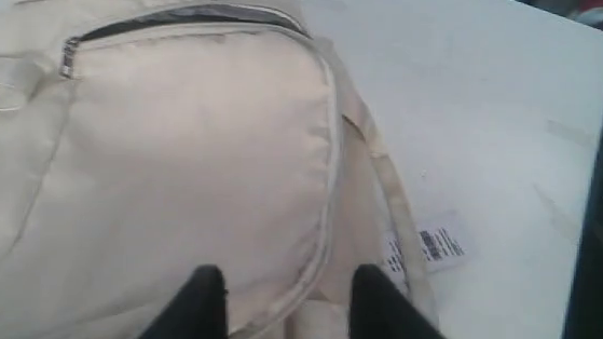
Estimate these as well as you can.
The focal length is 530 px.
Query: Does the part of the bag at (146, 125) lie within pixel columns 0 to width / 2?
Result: Yes
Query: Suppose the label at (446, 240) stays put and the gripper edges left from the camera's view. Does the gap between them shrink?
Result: No
